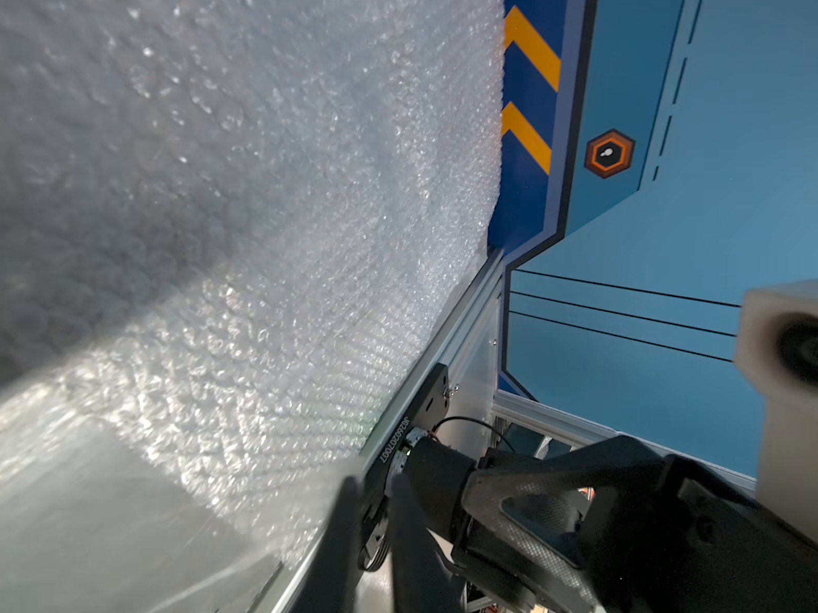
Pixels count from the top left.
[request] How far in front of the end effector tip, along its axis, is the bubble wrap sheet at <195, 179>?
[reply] The remaining forward travel before the fingers are even with the bubble wrap sheet at <195, 179> is 59 millimetres.
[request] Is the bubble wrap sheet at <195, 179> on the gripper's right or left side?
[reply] The bubble wrap sheet at <195, 179> is positioned to the gripper's left.
